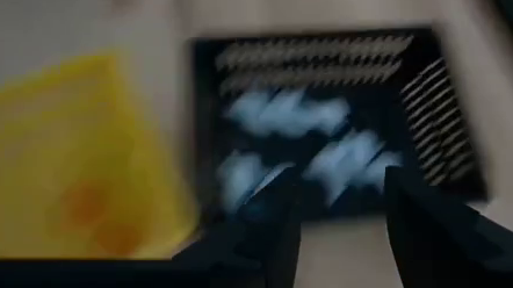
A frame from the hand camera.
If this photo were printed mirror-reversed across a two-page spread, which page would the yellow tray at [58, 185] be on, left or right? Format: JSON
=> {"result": "right"}
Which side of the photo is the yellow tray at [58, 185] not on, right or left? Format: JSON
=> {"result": "right"}
